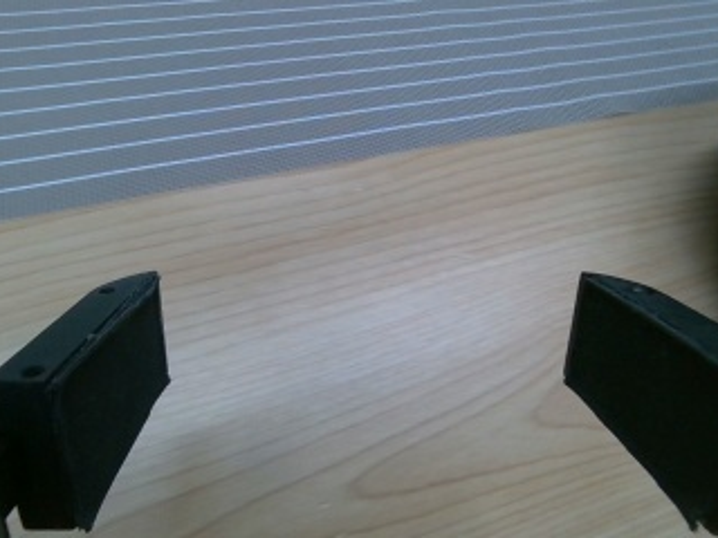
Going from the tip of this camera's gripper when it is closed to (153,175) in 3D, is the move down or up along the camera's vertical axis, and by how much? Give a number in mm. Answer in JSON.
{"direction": "up", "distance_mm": 41}

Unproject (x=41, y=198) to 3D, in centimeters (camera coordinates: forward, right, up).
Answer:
(15.5, -10.7, 2.4)

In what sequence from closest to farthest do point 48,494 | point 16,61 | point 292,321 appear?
point 48,494 < point 292,321 < point 16,61

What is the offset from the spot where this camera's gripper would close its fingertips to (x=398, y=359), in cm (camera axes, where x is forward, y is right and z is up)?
(3.7, 1.1, -2.0)

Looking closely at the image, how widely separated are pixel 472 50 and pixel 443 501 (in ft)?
0.679

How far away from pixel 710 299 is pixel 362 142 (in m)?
0.143

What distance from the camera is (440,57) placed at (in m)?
0.237

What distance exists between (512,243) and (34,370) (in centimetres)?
16.0

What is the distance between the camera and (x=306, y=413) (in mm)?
137

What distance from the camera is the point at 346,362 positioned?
147 mm

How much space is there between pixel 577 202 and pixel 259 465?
0.517ft

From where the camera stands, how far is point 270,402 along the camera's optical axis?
0.448 ft

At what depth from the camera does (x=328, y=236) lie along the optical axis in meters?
0.170

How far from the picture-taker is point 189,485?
0.398ft

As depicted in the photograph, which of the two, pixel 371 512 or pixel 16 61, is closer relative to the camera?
pixel 371 512

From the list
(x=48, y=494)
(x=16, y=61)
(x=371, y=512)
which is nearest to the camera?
(x=48, y=494)

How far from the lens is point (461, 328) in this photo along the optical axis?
0.529ft

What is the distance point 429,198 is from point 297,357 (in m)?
0.082

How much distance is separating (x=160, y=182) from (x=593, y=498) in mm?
168

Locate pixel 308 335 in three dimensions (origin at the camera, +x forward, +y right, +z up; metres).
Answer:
(0.149, -0.016, -0.020)

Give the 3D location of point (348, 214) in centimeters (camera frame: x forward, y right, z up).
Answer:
(17.7, -0.4, 2.0)

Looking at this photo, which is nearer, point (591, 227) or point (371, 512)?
point (371, 512)

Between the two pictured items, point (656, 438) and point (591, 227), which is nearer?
point (656, 438)

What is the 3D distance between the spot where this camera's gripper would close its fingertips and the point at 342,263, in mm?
52

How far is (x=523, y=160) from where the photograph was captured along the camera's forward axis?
20.9 cm

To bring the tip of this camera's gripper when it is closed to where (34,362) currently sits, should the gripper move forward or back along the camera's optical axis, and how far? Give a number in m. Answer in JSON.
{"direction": "back", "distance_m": 0.053}

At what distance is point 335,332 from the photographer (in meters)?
0.151
